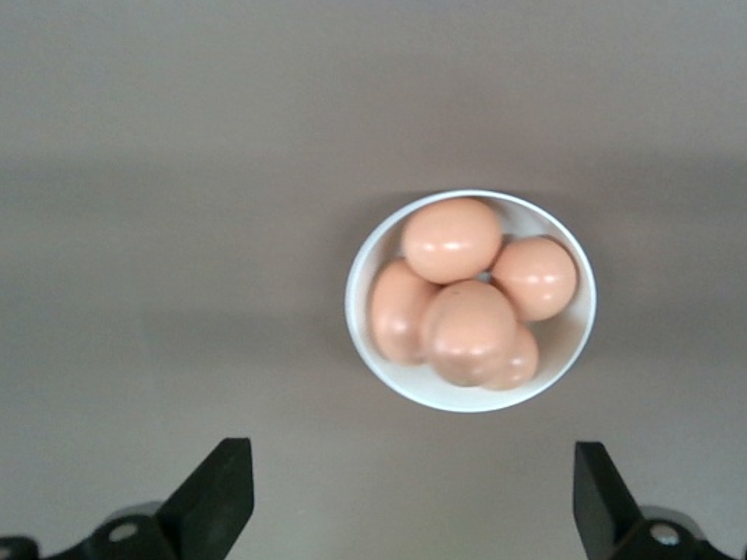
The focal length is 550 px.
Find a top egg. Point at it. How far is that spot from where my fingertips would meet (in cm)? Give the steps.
Where the fingertips would meet: pixel (417, 452), depth ≈ 16.4 cm
Top egg: pixel (452, 240), depth ≈ 24.6 cm
Ahead = object depth - fingertip depth = 24.6 - 16.4 = 8.2 cm
Right of the fingertips ≈ 1.0 cm
Down from the fingertips ≈ -6.5 cm
Total distance = sqrt(ahead^2 + right^2 + down^2) = sqrt(8.2^2 + 1.0^2 + (-6.5)^2) = 10.5 cm
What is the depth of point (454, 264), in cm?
24.8
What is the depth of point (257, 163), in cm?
28.3
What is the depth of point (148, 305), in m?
0.31
